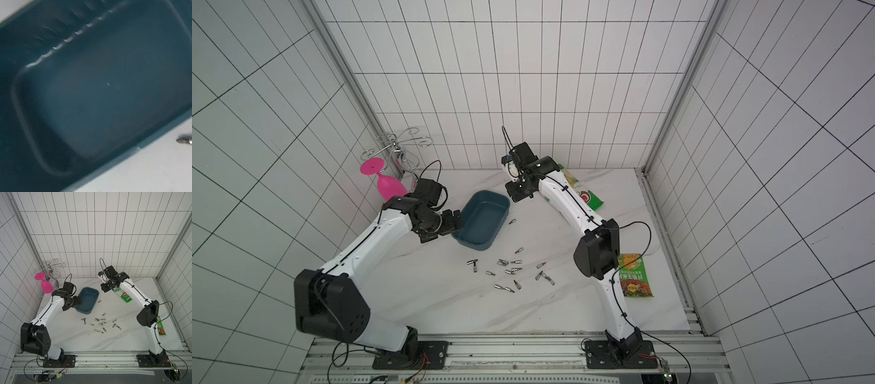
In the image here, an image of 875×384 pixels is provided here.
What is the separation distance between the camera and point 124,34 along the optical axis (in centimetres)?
30.2

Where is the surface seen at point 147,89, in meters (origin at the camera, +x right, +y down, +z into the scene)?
(0.057, -0.006, 0.283)

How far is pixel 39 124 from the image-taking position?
0.34 meters

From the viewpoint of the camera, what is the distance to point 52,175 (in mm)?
320

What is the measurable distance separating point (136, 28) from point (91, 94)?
3.46 inches

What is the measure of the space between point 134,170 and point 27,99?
0.489 feet

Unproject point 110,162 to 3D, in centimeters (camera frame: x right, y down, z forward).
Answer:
(1.4, 5.5, 23.4)

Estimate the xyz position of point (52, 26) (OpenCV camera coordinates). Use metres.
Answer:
(-0.042, -0.072, 0.313)

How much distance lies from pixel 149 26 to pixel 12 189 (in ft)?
0.67

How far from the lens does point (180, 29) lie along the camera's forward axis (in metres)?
0.27

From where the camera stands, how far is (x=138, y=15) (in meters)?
0.30

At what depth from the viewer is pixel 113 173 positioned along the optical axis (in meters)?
0.29

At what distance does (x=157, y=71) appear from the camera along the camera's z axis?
0.921 ft

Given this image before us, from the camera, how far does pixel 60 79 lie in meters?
0.33

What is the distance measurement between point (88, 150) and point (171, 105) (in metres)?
0.10

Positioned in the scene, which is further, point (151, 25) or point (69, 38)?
point (69, 38)

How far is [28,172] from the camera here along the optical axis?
30.9 centimetres

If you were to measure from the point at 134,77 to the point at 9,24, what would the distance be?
0.13 m
